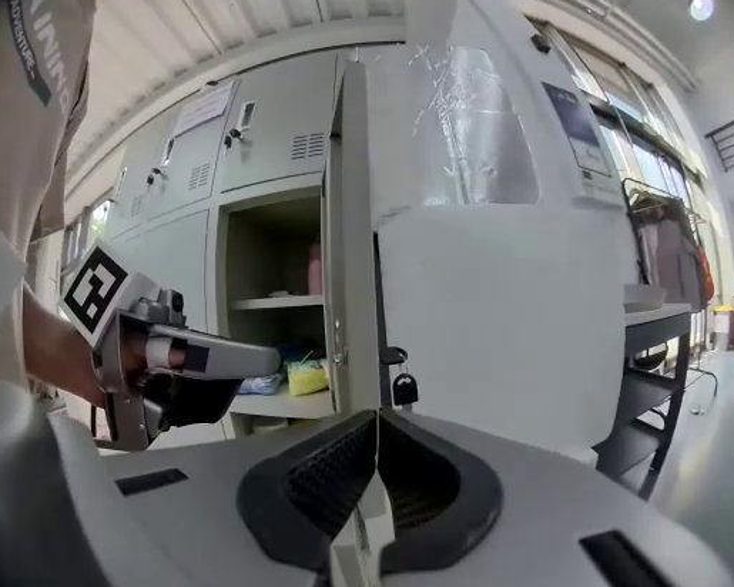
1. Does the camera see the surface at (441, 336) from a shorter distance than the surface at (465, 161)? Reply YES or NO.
YES
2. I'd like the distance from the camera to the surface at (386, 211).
32.8 cm
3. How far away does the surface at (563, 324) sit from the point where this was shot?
29.3 cm
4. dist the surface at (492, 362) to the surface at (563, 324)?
15.6 cm
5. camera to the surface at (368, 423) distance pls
9.4 cm
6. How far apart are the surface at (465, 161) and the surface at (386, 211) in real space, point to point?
26.8 cm
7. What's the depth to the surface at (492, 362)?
30.5 cm
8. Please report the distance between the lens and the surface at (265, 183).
39.3 cm
